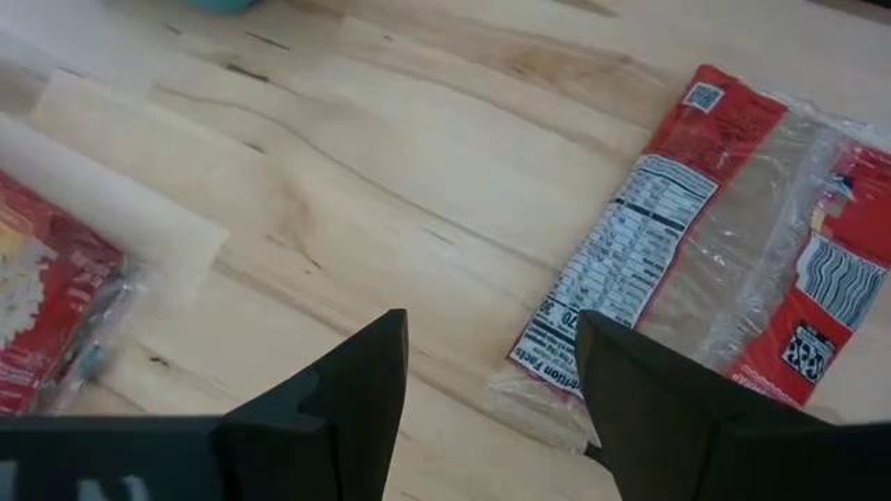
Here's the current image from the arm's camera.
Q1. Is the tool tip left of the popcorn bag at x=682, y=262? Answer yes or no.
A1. Yes.

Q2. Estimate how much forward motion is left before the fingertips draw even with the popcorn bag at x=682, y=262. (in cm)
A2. ~6.8 centimetres.

